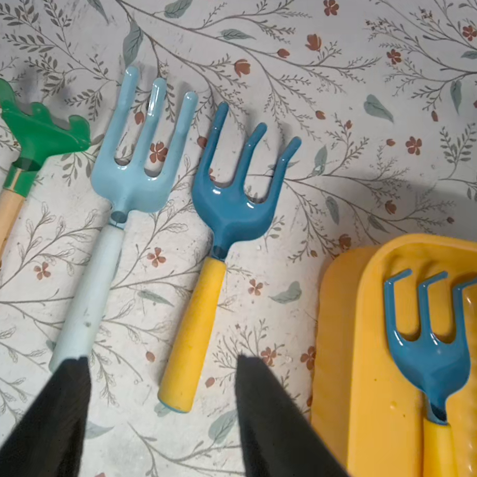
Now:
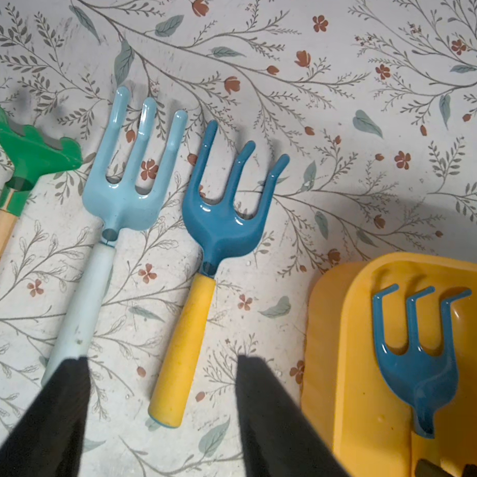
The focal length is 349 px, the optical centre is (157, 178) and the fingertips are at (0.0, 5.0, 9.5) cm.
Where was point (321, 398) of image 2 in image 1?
[334, 384]
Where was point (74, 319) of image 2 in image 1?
[82, 303]
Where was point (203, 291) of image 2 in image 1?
[213, 275]
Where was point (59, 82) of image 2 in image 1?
[67, 62]
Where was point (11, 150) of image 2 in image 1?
[18, 131]
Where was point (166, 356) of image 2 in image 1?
[175, 341]
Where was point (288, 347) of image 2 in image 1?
[299, 333]
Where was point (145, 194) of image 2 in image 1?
[154, 177]
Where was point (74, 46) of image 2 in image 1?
[82, 26]
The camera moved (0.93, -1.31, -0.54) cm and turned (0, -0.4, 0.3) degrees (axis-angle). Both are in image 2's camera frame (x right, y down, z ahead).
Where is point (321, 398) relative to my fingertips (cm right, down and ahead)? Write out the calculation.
In image 1: (334, 384)
Lens distortion: small
Corrected for the turn = (334, 384) rotated by (0, 0.4, -0.3) degrees = (338, 384)
Parallax in x = 338 - 321 = 17 px
Pixels from centre = 338 - 157 = 181 px
Depth = (focal length × move right - pixels from centre × move ahead) / parallax = (349 × 0.93 - 181 × (-0.54)) / 17 = (324.57 - (-97.74)) / 17 = 422.31 / 17 = 24.8 cm
Right of the camera ≈ 11.7 cm
Down from the camera ≈ 14.7 cm
Offset = (right, down, depth) - fingertips = (11.7, 14.7, 24.8) - (0.0, 5.0, 9.5) = (11.7, 9.7, 15.3) cm
Would the fingertips close on that exact spot? no
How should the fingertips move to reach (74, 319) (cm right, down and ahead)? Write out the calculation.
In image 1: (82, 303)
Lens distortion: small, but non-square pixels can throw off triangulation
Depth ≈ 24.6 cm
Right of the camera ≈ -5.9 cm
Down from the camera ≈ 9.3 cm
Offset = (right, down, depth) - fingertips = (-5.9, 9.3, 24.6) - (0.0, 5.0, 9.5) = (-5.9, 4.3, 15.1) cm
Would the fingertips close on that exact spot? no
